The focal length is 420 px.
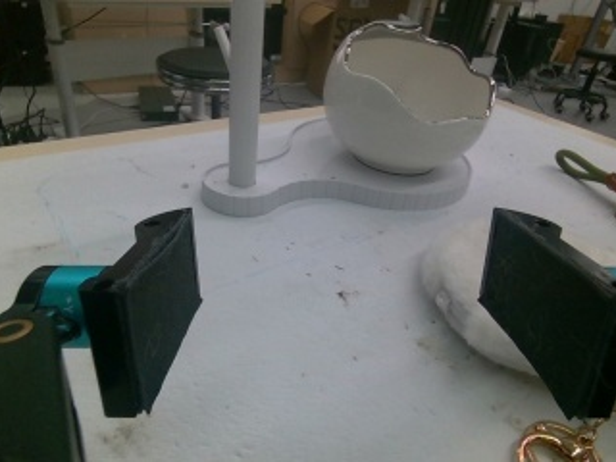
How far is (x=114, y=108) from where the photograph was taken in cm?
219.5

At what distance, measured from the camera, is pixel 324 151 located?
37.5 centimetres

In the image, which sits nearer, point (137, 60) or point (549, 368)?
point (549, 368)

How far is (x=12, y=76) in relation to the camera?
7.436 feet

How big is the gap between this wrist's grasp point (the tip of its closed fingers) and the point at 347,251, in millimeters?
165

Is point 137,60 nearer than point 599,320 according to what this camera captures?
No

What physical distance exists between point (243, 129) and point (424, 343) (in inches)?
6.99

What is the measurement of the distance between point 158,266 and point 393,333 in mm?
165

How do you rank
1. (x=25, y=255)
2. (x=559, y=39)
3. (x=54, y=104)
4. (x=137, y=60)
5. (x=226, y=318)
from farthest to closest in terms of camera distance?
(x=559, y=39), (x=54, y=104), (x=137, y=60), (x=25, y=255), (x=226, y=318)

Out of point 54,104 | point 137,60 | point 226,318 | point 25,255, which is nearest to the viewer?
point 226,318

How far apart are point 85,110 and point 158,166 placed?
211.3cm

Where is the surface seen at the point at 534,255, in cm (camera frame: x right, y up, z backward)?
(4.8, -0.5, -8.8)

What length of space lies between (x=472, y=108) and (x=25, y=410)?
0.36 meters

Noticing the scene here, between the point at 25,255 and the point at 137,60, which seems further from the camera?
the point at 137,60

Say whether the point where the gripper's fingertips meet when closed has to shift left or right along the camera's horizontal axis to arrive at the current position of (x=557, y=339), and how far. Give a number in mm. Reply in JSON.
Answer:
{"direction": "right", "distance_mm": 40}

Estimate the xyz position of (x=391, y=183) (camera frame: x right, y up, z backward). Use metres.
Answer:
(0.067, 0.038, -0.336)

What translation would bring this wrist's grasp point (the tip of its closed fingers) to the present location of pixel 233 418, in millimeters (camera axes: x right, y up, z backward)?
(-39, -69, -57)

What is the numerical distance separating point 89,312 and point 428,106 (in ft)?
1.20

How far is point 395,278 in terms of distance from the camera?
0.26 meters

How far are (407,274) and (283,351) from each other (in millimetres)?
101

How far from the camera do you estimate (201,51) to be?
48.91 inches

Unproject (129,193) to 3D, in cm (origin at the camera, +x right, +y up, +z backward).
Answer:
(-13.0, 2.7, -30.4)

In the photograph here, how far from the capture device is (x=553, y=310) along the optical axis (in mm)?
82

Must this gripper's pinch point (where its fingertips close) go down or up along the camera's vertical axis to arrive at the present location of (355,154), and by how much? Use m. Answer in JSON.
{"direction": "up", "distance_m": 0.071}

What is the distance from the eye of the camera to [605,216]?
369 mm

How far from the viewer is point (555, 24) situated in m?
3.29

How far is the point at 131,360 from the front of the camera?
0.07 meters
